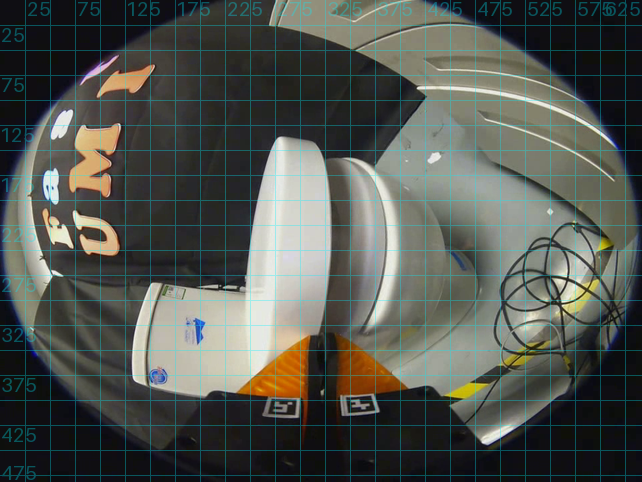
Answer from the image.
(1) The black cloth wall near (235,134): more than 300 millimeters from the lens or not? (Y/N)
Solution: Y
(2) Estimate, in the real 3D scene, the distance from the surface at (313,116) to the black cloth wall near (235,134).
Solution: 329 millimeters
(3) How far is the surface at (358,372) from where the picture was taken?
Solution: 92 millimeters
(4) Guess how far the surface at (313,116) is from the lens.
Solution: 770 millimeters
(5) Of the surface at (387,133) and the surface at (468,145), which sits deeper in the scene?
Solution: the surface at (387,133)
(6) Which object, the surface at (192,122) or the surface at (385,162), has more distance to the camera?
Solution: the surface at (385,162)
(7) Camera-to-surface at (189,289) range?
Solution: 510 millimeters
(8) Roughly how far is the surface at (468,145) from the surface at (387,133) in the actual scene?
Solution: 445 millimeters
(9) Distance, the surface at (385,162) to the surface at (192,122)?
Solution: 850 millimeters
